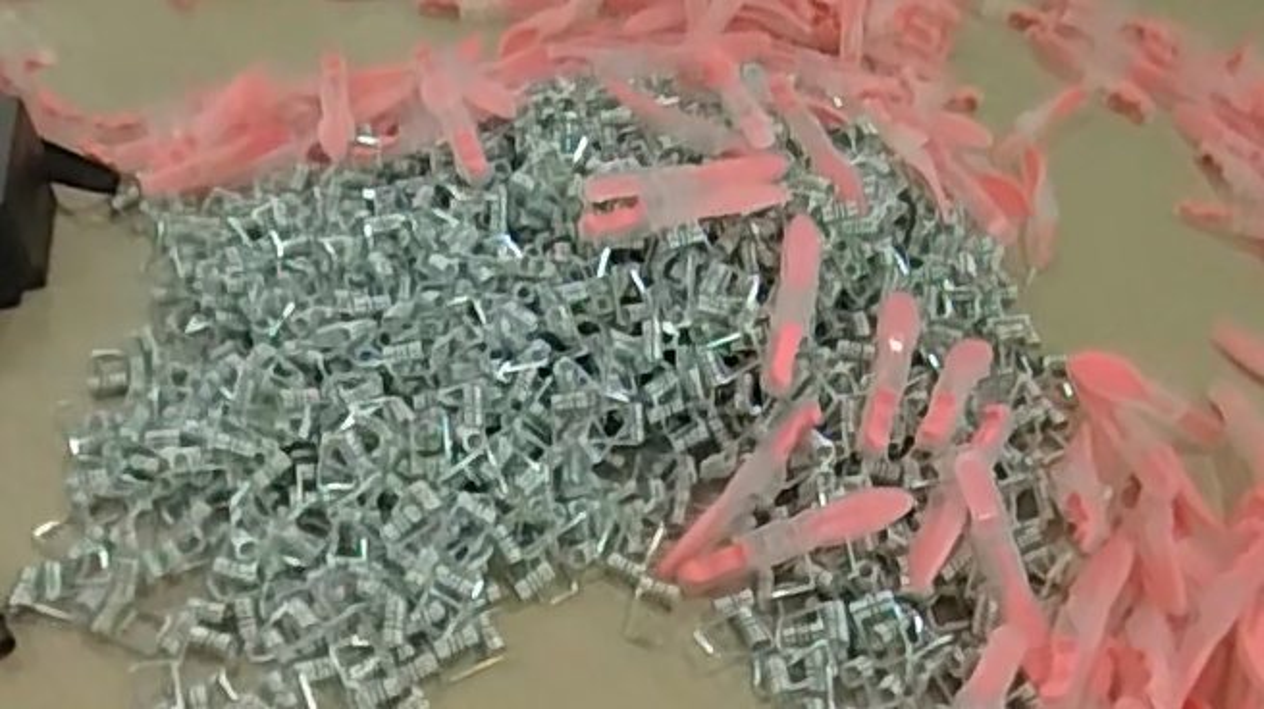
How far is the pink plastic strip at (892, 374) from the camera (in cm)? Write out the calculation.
Endpoints: (904, 291), (876, 456)
Real size ≈ 6.1 cm
Apparent size = sqrt((904 - 876)^2 + (456 - 291)^2) = 167 px
Focal length ≈ 1170 px
Depth = focal length * real size / apparent size = 1170 * 6.1 / 167 = 42.7 cm
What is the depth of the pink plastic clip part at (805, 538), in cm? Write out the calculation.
Endpoints: (675, 579), (911, 495)
Real size ≈ 8.3 cm
Apparent size = sqrt((911 - 675)^2 + (579 - 495)^2) = 251 px
Depth = focal length * real size / apparent size = 1170 * 8.3 / 251 = 38.7 cm
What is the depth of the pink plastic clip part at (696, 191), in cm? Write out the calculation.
Endpoints: (583, 210), (782, 176)
Real size ≈ 7.7 cm
Apparent size = sqrt((782 - 583)^2 + (210 - 176)^2) = 202 px
Depth = focal length * real size / apparent size = 1170 * 7.7 / 202 = 44.6 cm
